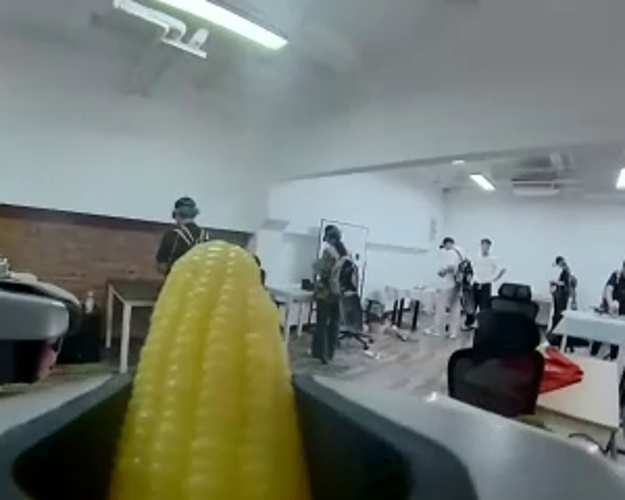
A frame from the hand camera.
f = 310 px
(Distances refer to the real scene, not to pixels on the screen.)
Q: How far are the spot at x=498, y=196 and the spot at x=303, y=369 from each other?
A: 535 cm
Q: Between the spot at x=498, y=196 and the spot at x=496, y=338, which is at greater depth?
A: the spot at x=498, y=196
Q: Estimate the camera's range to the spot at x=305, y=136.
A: 348 cm
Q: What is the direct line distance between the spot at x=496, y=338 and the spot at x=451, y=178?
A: 573 cm
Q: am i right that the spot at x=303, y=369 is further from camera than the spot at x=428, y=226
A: no
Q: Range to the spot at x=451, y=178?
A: 628 cm
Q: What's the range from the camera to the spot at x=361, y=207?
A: 523 cm
